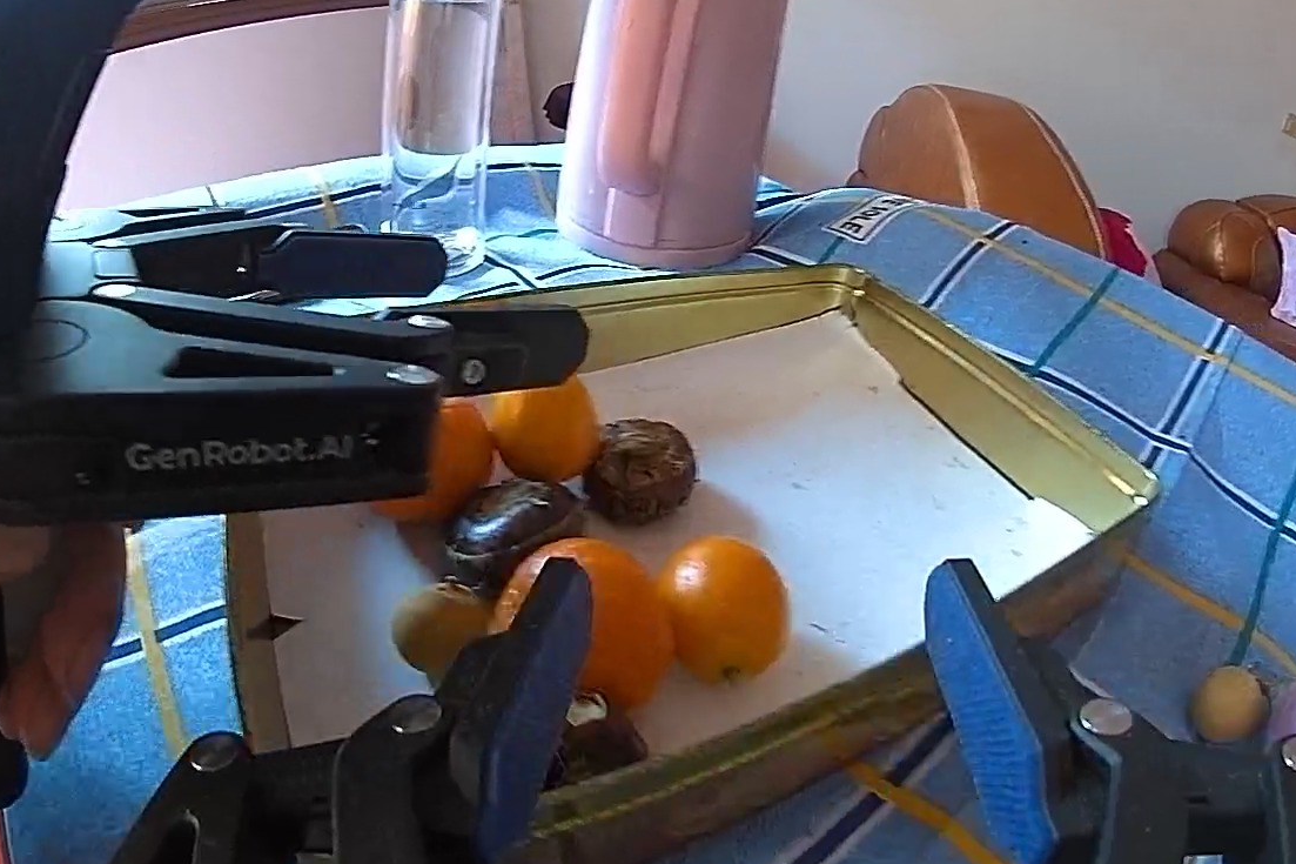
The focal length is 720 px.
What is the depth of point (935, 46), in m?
2.193
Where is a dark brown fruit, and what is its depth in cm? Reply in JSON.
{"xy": [638, 476], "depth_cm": 23.3}
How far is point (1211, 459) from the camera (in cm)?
30.6
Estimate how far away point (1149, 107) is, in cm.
215.6
